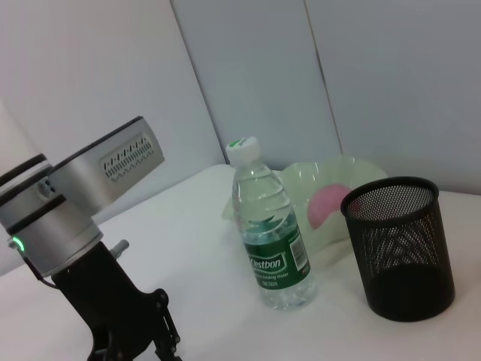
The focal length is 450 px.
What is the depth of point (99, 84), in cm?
88.3
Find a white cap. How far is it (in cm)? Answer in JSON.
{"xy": [243, 150], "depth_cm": 41.9}
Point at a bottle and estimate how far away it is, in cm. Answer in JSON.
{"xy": [266, 221], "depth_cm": 43.7}
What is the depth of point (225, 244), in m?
0.65
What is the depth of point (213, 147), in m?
1.04
